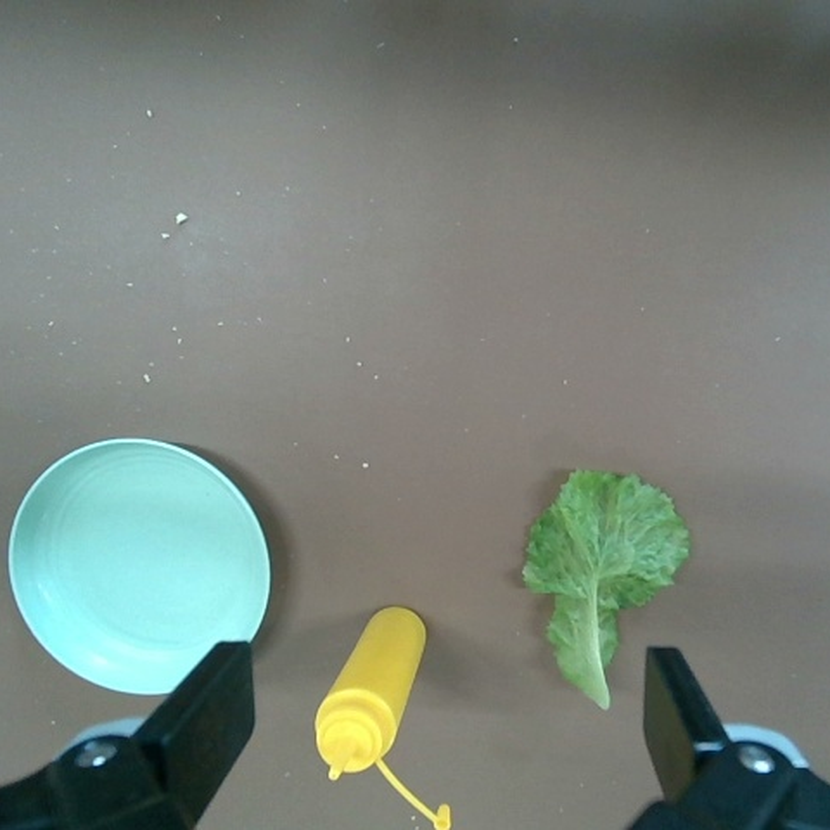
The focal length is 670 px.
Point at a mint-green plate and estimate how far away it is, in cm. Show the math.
Pixel: (139, 549)
Edge pixels: (31, 628), (241, 493)
Apparent span = √((241 - 31)² + (628 - 493)²) = 250 px
Physical span ≈ 19.6 cm
Distance from the camera = focal length × physical span / apparent span = 670 × 19.6 / 250 = 52.5 cm
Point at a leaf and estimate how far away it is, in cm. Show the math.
Pixel: (611, 540)
Edge pixels: (553, 649), (640, 482)
Apparent span = √((640 - 553)² + (649 - 482)²) = 188 px
Physical span ≈ 14.2 cm
Distance from the camera = focal length × physical span / apparent span = 670 × 14.2 / 188 = 50.6 cm
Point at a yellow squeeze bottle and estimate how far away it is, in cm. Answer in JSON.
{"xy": [362, 709], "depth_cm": 37.6}
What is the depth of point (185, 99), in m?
0.48
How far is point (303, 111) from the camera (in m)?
0.48
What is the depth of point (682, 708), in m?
0.12
